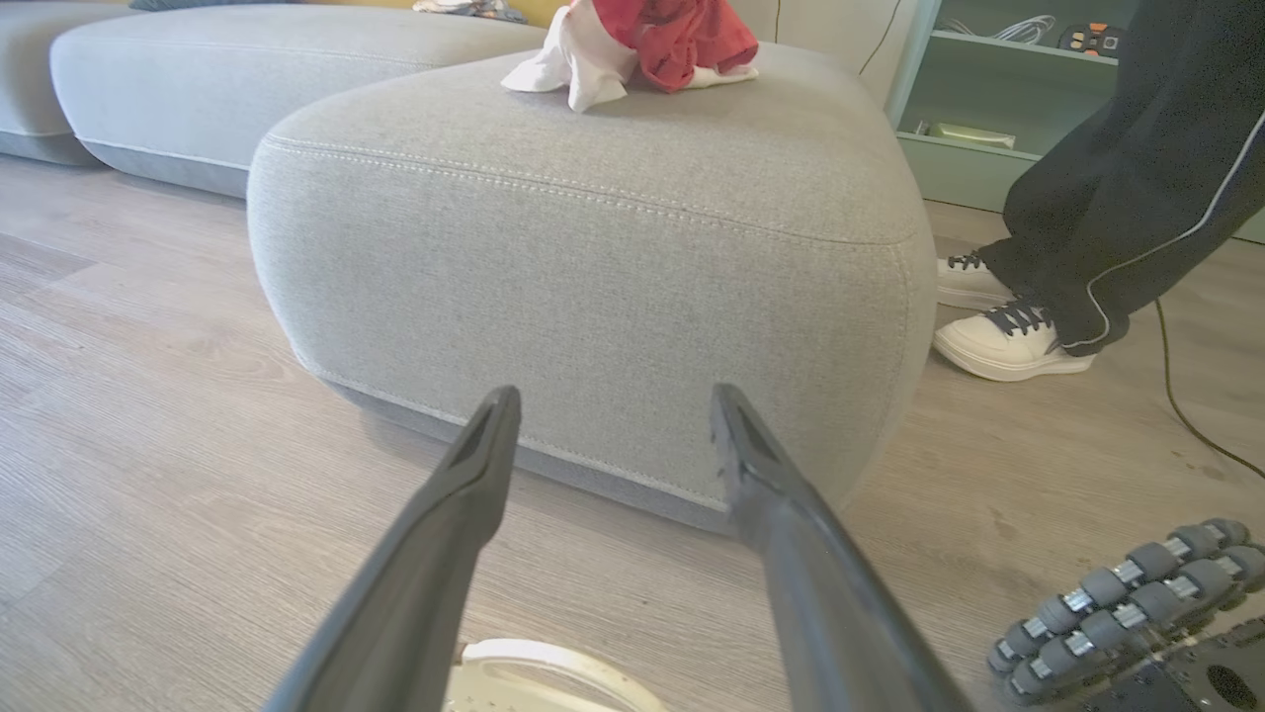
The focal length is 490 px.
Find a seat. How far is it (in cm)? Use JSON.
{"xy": [593, 248], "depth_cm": 31.0}
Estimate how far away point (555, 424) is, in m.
0.395
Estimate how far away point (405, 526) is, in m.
0.068
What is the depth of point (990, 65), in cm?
132.0
